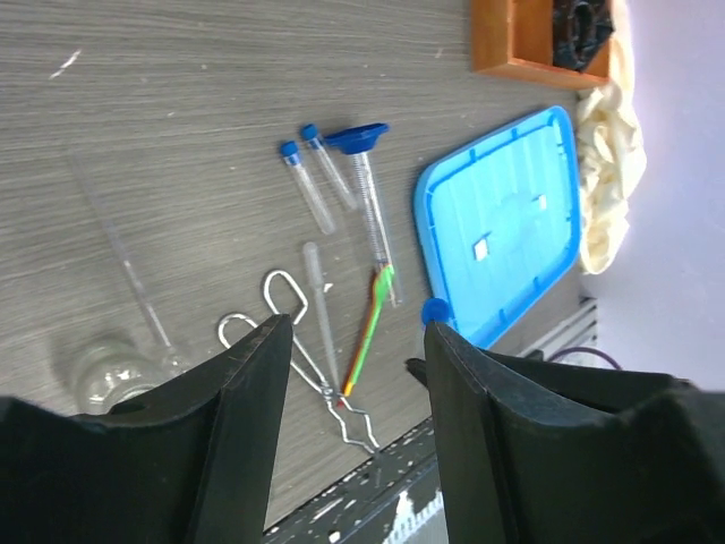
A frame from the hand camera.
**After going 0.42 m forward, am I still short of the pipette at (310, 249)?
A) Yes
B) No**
B)

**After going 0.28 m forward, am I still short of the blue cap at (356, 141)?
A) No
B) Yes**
A)

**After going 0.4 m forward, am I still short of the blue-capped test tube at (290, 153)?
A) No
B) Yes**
A)

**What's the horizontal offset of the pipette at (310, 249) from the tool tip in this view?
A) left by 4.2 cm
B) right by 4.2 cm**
A)

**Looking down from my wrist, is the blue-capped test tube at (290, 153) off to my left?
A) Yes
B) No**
A)

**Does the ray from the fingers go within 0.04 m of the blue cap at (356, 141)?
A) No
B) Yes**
A)

